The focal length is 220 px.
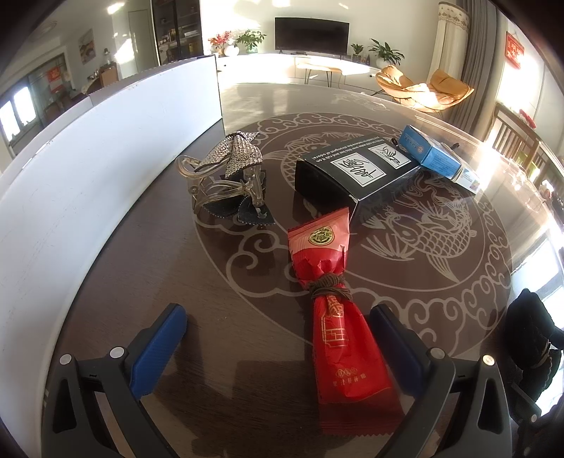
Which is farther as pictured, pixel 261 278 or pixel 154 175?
pixel 154 175

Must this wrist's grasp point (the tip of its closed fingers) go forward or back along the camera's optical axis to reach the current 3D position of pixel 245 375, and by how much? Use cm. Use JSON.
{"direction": "back", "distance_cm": 3.9}

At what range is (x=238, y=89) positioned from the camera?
0.368 m

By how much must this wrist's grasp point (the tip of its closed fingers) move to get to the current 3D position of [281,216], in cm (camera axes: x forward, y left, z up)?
(1.9, -0.4, 5.4)

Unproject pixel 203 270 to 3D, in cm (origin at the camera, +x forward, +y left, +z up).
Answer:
(12.6, 4.4, -1.6)

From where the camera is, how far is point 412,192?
6.71 inches

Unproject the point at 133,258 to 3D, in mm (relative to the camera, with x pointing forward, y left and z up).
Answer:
(131, 102, -10)

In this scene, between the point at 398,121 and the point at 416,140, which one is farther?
the point at 398,121

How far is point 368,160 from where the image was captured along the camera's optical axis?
0.138 meters

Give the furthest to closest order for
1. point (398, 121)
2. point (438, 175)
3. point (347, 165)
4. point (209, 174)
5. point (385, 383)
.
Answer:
point (398, 121)
point (438, 175)
point (347, 165)
point (209, 174)
point (385, 383)

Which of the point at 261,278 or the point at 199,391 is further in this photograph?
the point at 261,278

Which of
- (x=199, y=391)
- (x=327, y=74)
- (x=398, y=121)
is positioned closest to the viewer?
(x=199, y=391)

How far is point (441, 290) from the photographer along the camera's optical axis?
0.114 m

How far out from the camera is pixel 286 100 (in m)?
0.309

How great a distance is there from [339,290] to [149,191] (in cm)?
18.0

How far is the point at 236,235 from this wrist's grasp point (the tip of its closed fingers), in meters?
0.049

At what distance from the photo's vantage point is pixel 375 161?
0.138 m

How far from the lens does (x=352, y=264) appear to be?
127mm

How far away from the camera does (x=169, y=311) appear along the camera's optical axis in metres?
0.093

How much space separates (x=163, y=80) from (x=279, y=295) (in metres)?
0.207

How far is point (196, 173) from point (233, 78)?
2979mm

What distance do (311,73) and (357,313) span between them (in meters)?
2.735

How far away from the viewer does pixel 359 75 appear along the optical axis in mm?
1808

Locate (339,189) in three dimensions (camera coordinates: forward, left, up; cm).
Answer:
(12.2, -3.7, 3.3)

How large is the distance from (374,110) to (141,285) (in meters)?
0.414

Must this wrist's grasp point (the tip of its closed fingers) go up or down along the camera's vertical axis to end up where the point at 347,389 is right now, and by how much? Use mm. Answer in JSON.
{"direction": "down", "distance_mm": 20}

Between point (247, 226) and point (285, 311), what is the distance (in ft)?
0.208
